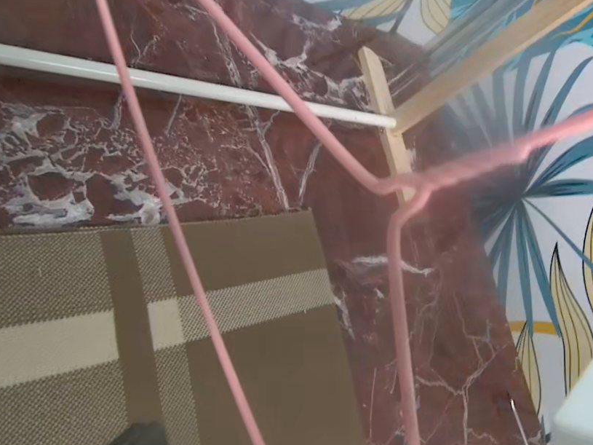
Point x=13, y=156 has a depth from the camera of 38.3 cm.
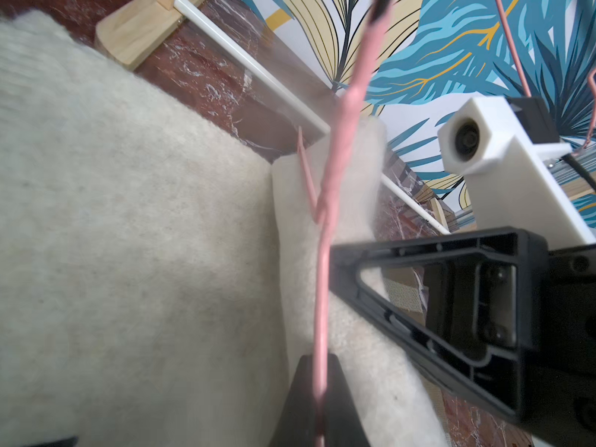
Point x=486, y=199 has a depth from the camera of 13.3 cm.
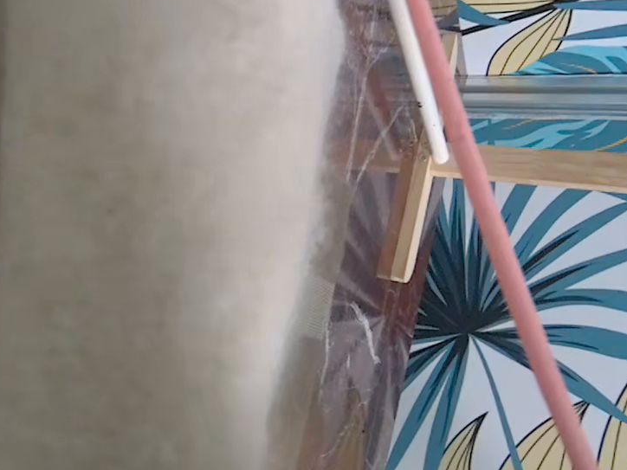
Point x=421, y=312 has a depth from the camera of 76.2 cm.
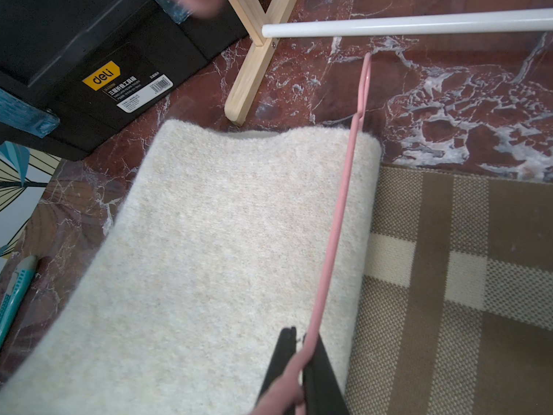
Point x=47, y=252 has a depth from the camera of 42.5 cm.
